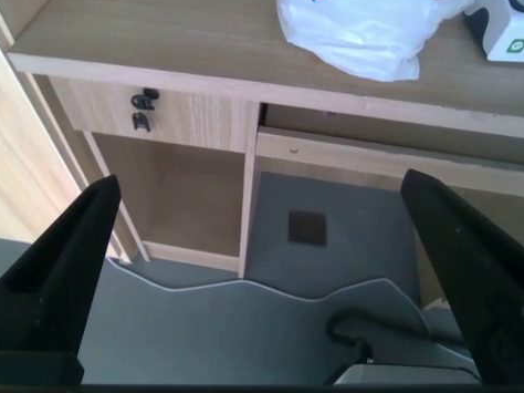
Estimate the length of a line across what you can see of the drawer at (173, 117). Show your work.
Actual span: about 26.6 cm
Endpoints: (62, 103), (255, 128)
Apparent span = sqrt((255 - 62)^2 + (128 - 103)^2) = 195 px
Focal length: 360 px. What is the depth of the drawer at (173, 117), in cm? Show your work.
Depth = focal length * actual span / apparent span = 360 * 26.6 / 195 = 49.1 cm
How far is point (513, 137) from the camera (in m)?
0.434
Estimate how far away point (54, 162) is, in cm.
61.1
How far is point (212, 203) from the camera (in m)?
0.937
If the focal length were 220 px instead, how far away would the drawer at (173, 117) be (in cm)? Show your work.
Depth = focal length * actual span / apparent span = 220 * 26.6 / 195 = 30.0 cm
